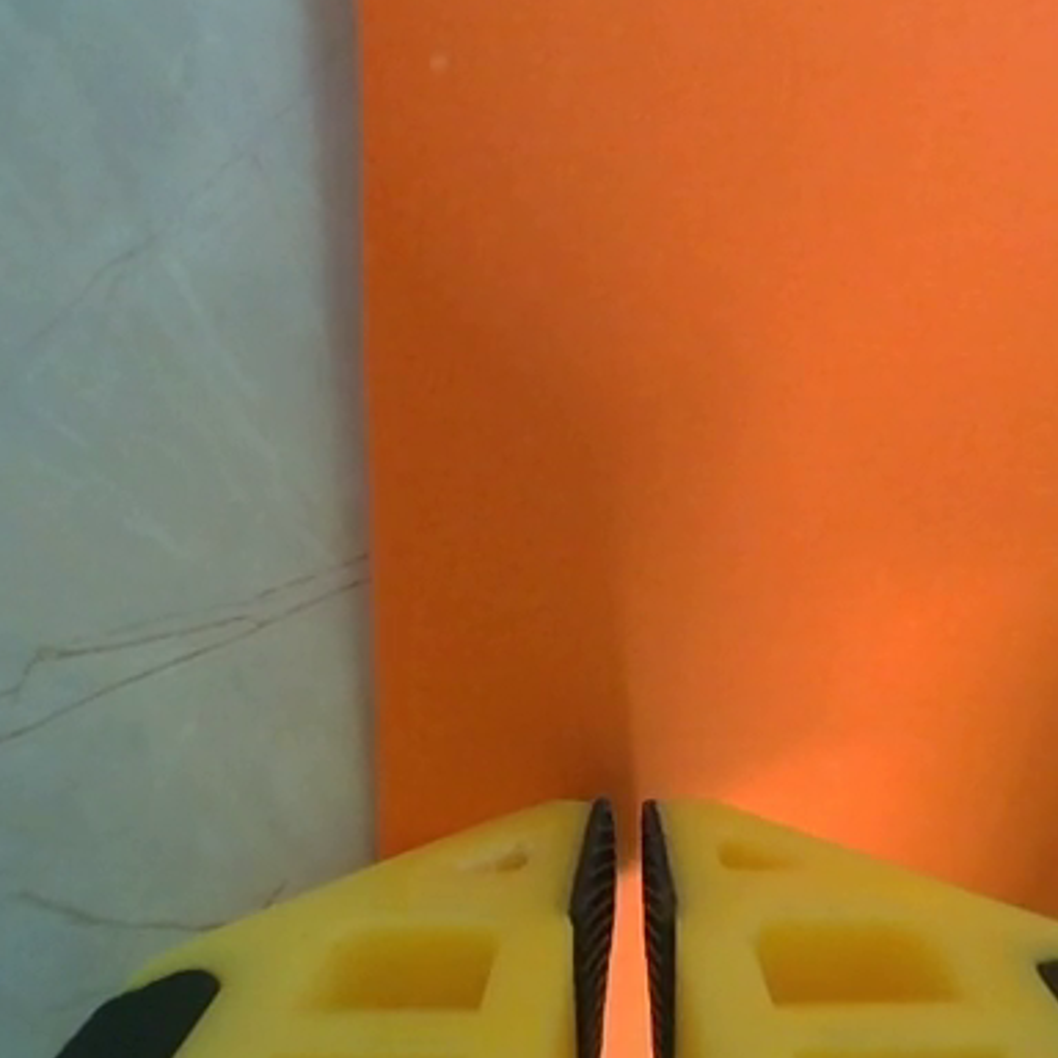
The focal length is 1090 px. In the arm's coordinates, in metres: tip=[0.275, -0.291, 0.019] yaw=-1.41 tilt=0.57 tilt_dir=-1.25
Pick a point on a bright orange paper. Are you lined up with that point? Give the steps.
Bright orange paper: pixel (827, 130)
Where the gripper would land: (612, 843)
Offset right in the image ≈ 0.018 m
Offset up in the image ≈ 0.059 m
Image right, in the arm's axes = (cos(yaw), sin(yaw)) = (cos(-1.41), sin(-1.41)) = (0.160, -0.987)
Image up, in the arm's axes = (-sin(yaw), cos(yaw)) = (0.987, 0.160)
Move = offset right * image right + offset up * image up = 0.018 * (0.160, -0.987) + 0.059 * (0.987, 0.160) = (0.061, -0.008) m
New position = tip + move = (0.275, -0.291) + (0.061, -0.008) = (0.336, -0.299) m
Length of the move = sqrt(0.061^2 + (-0.008)^2) = 0.062 m
Lined up (within 0.02 m)? 0.062 >= 0.02, so no
